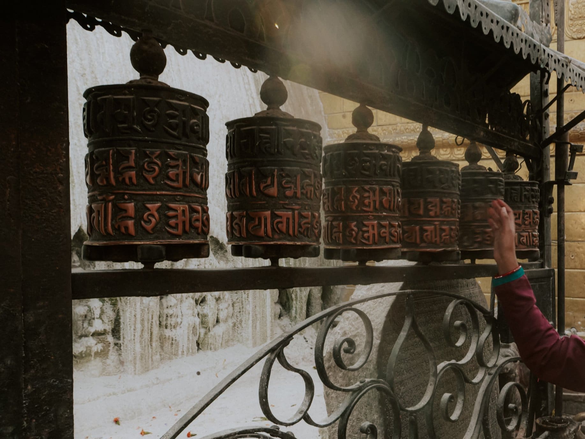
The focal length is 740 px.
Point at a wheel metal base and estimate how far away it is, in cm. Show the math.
Location: (144, 252)
Edges: (81, 253), (209, 251)
Size in the image = sqrt((209 - 81)^2 + (253 - 251)^2) = 128 px
Physical size ≈ 25.0 cm
Distance = focal length * physical size / size in the image = 740 * 25.0 / 128 = 144.5 cm
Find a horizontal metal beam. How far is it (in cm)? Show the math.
Location: (257, 279)
Edges: (71, 286), (538, 265)
Size in the image = sqrt((538 - 71)^2 + (286 - 265)^2) = 467 px
Physical size ≈ 101.0 cm
Distance = focal length * physical size / size in the image = 740 * 101.0 / 467 = 160.0 cm
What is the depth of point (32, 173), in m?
1.323
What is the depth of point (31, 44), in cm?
132.5
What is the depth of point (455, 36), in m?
2.272
